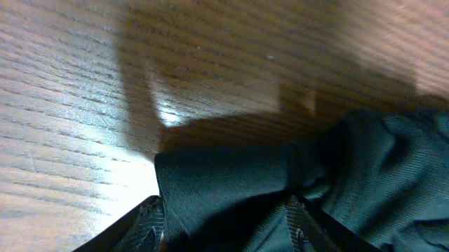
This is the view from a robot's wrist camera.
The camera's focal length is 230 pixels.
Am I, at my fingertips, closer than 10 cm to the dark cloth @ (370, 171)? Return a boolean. True
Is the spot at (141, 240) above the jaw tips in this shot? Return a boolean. False
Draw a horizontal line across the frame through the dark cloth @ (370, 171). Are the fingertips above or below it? Below
